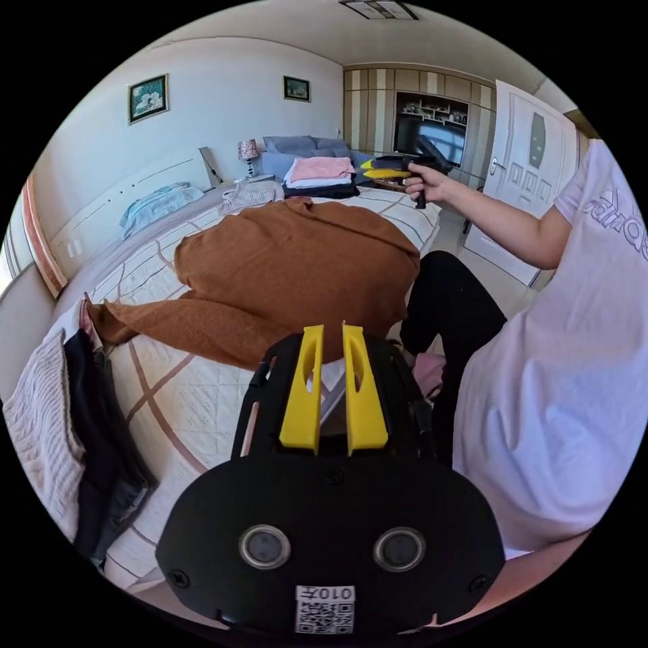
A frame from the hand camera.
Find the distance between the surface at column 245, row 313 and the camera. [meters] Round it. 0.27
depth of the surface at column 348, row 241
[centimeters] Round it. 43
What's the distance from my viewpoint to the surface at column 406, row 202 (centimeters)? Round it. 69
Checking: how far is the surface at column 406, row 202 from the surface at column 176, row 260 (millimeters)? 927
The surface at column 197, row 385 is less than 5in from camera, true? No
